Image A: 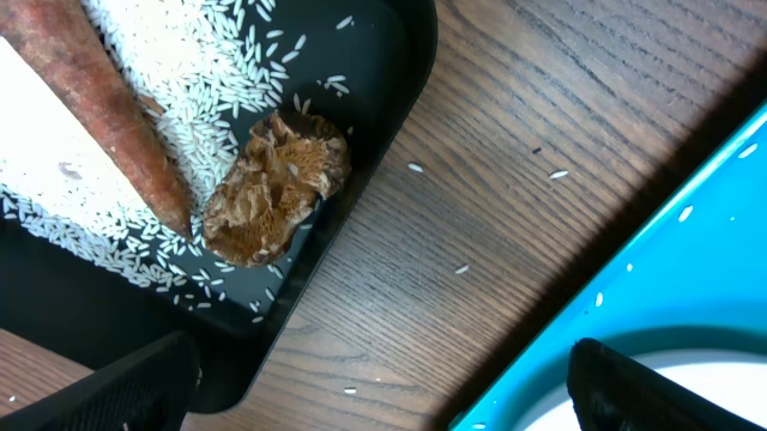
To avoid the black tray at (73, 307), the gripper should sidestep right.
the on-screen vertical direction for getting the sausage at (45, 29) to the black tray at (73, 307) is down
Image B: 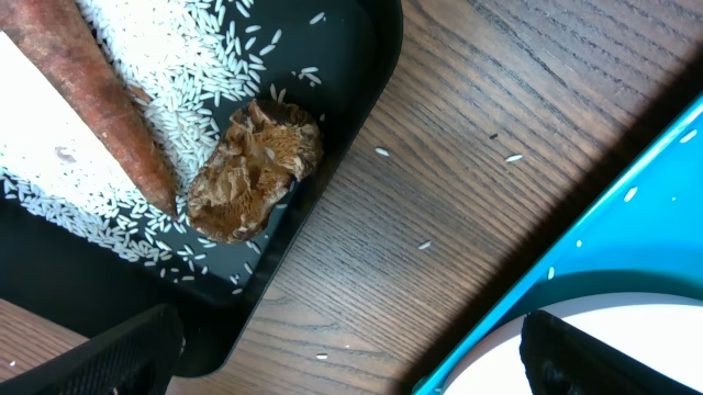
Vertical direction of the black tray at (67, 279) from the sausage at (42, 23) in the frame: down
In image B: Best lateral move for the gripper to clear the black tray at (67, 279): right.
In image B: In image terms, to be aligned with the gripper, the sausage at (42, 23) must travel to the right.
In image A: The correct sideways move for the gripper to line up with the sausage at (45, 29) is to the left.
